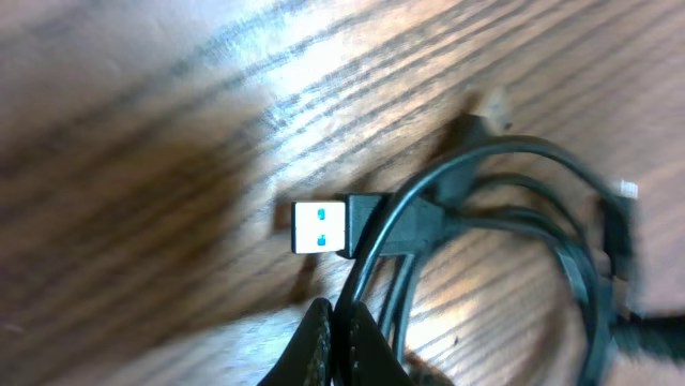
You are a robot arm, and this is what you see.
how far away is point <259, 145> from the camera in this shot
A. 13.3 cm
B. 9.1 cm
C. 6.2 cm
B

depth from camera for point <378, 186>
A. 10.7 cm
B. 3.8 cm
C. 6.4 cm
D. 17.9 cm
A

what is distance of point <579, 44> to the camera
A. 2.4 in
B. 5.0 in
B

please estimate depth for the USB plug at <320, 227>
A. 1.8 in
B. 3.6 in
B

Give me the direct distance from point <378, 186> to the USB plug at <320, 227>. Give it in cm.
2.6 cm.

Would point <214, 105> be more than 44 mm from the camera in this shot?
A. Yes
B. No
A

